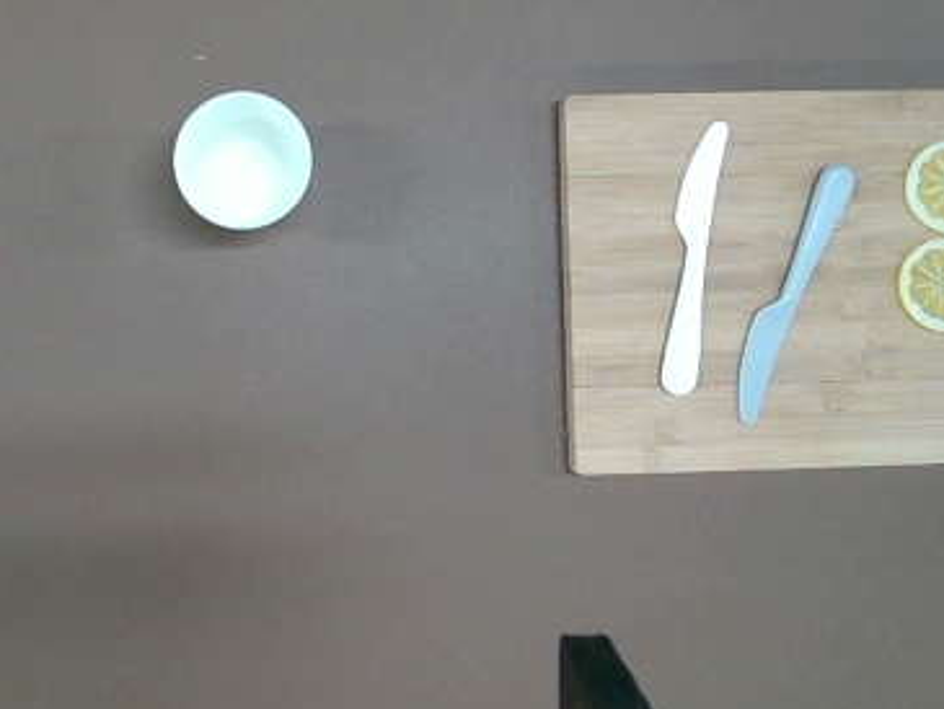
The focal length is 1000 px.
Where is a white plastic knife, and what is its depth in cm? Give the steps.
Location: (694, 216)
Edges: (674, 394), (707, 130)
Span in pixels = √((707 − 674)² + (394 − 130)²) = 266 px
Actual span ≈ 16.8 cm
Distance = focal length × actual span ÷ span in pixels = 1000 × 16.8 ÷ 266 = 63.2 cm
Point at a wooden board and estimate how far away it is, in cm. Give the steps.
Location: (872, 389)
Edges: (816, 92), (826, 467)
Span in pixels = √((826 − 816)² + (467 − 92)²) = 375 px
Actual span ≈ 23.8 cm
Distance = focal length × actual span ÷ span in pixels = 1000 × 23.8 ÷ 375 = 63.5 cm
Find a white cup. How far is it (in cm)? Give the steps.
Location: (239, 146)
Edges: (243, 91), (243, 229)
Span in pixels = 229 − 91 = 138 px
Actual span ≈ 7.7 cm
Distance = focal length × actual span ÷ span in pixels = 1000 × 7.7 ÷ 138 = 55.8 cm
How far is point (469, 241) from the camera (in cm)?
63.8
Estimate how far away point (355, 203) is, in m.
0.64
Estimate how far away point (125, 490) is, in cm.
62.8
